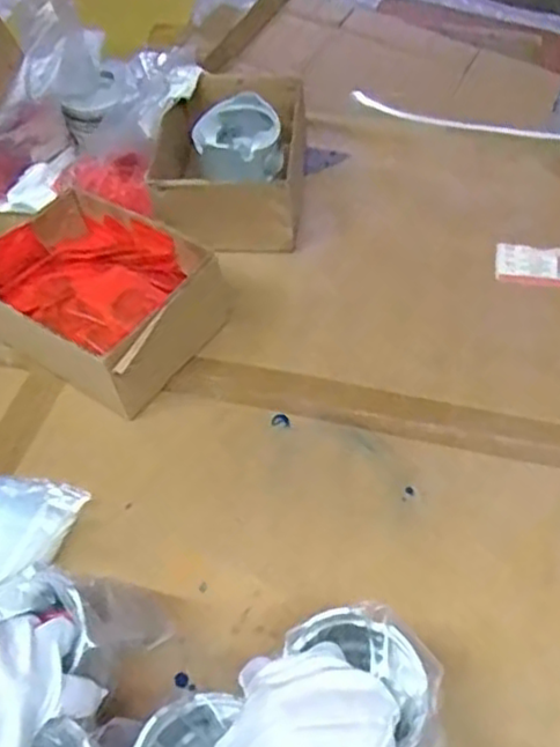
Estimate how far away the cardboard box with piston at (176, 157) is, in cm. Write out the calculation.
Edges: (226, 74), (226, 251)
Real size ≈ 19.1 cm
Apparent size = 251 - 74 = 177 px
Focal length ≈ 770 px
Distance = focal length · real size / apparent size = 770 · 19.1 / 177 = 83.1 cm
